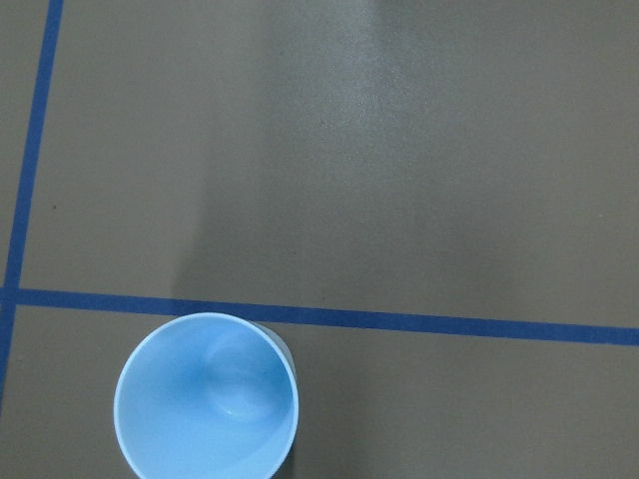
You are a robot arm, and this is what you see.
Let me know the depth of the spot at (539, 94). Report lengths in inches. I'd say 11 inches.
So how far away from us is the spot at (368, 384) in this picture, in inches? 11 inches, roughly.
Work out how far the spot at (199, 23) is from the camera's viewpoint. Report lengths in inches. Estimated at 12 inches.
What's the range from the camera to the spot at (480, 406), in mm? 263 millimetres, roughly.
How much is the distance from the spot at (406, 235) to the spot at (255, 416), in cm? They're about 14 centimetres apart.
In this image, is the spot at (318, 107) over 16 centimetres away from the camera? Yes
